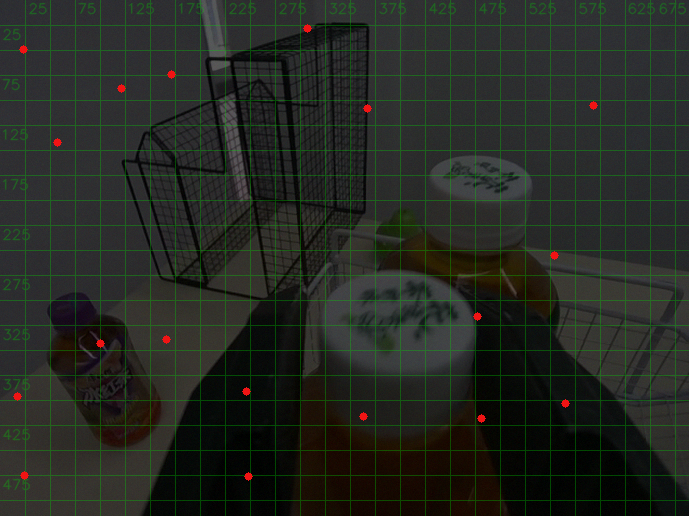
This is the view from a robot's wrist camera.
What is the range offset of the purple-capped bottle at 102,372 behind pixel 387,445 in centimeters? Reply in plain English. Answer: The distance from the camera to the purple-capped bottle at 102,372 minus the distance to pixel 387,445 comes out to 25.8 cm.
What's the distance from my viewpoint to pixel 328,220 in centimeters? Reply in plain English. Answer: Pixel 328,220 lies at roughly 67.4 cm from the camera.
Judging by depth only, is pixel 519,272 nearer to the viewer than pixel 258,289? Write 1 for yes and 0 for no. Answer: 1
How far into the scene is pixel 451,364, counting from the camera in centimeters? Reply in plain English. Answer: The depth at pixel 451,364 is 7.1 cm.
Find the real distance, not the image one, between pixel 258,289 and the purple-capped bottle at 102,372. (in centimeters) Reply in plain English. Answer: A straight line from pixel 258,289 to the purple-capped bottle at 102,372 would be 23.7 cm long.
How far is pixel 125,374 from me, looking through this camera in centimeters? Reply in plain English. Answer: From where the picture was taken, pixel 125,374 is about 35.8 cm away.
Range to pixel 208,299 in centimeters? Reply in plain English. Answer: From where the picture was taken, pixel 208,299 is about 54.4 cm away.
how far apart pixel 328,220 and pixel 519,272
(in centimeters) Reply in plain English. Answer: The vector from pixel 328,220 to pixel 519,272 has a length of 56.4 cm.
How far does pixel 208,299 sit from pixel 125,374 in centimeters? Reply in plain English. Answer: The distance separating pixel 125,374 and pixel 208,299 is roughly 19.2 cm.
